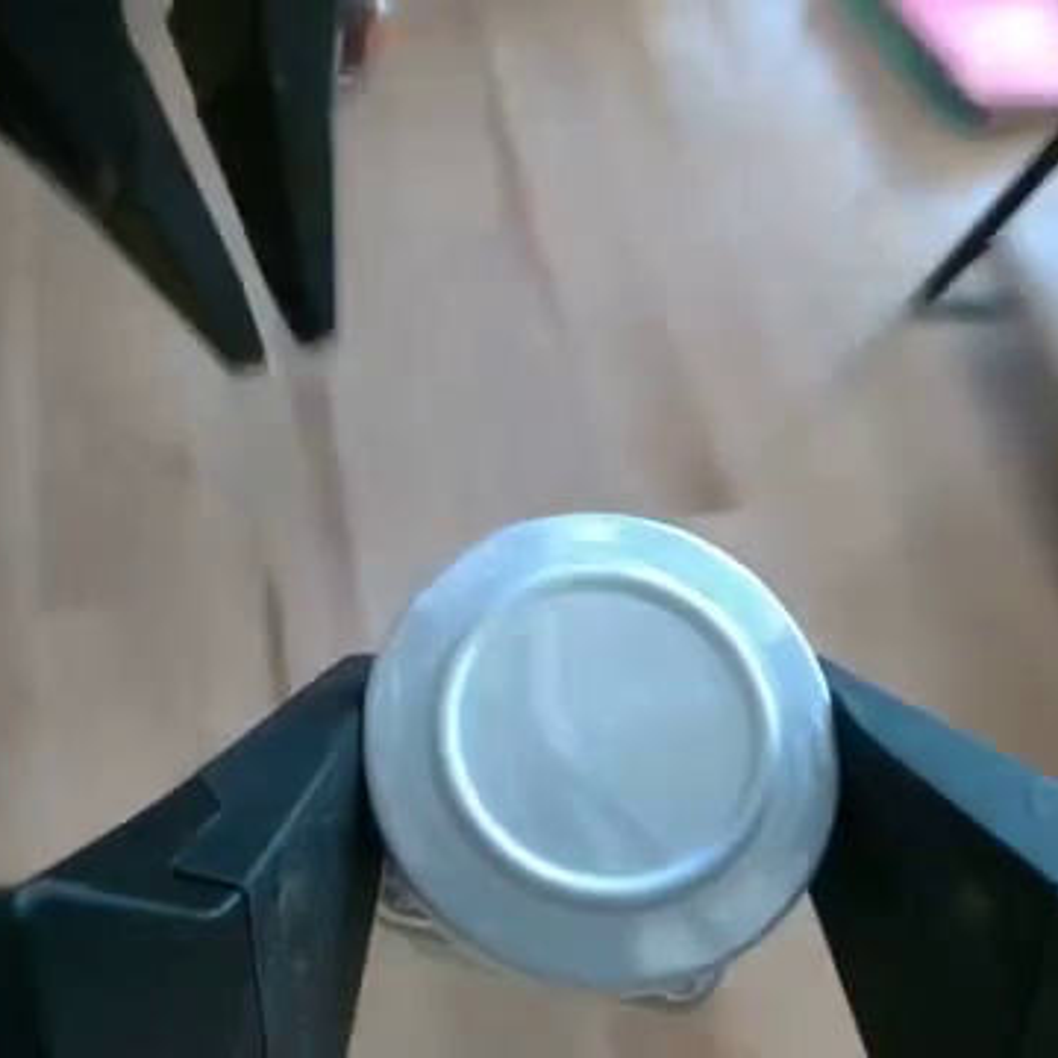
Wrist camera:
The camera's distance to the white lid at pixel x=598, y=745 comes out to 8.2 cm.
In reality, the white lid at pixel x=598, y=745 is 4.2 cm wide.
